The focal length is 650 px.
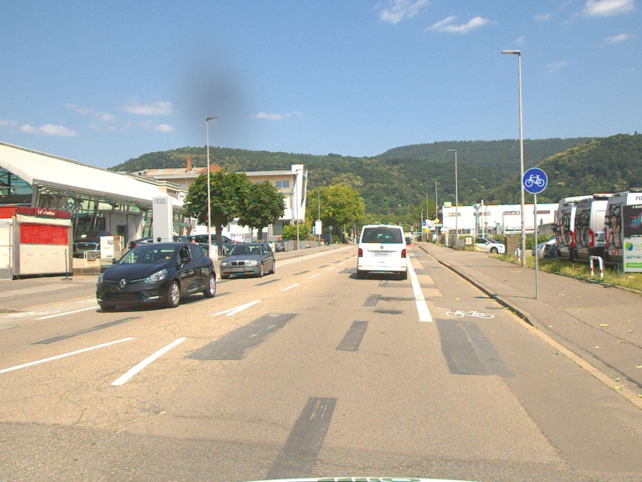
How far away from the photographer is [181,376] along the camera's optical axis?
734 cm

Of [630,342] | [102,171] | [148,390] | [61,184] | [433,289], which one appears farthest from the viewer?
[102,171]

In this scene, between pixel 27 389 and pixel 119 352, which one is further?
pixel 119 352

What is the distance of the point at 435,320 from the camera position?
12.5 meters

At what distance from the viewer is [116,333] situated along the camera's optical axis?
1070 centimetres

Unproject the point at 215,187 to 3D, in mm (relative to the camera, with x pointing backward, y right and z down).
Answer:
(-46382, -7503, -3657)

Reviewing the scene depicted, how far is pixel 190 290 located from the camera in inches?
609

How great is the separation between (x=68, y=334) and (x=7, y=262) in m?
17.1

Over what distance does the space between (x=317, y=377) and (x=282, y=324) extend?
4.20 m

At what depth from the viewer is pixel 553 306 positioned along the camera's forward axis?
13921 mm

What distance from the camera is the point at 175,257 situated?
52.8ft

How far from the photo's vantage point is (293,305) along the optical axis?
1508 cm

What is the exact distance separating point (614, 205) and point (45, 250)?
22.3m

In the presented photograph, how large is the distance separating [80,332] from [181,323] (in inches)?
67.0

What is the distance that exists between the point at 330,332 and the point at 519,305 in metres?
5.60

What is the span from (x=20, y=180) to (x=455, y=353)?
118 ft

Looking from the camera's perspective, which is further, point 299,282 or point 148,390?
point 299,282

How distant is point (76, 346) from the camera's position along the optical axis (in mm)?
9540

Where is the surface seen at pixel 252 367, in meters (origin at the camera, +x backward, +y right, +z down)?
(-7.79, -0.82, 1.44)

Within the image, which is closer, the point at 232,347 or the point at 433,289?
the point at 232,347

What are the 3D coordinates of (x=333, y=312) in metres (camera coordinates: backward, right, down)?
(-13.70, 0.26, 1.43)

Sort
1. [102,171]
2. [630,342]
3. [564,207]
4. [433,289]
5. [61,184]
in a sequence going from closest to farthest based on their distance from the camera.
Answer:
[630,342] → [433,289] → [564,207] → [61,184] → [102,171]

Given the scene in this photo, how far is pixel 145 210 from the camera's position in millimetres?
50899
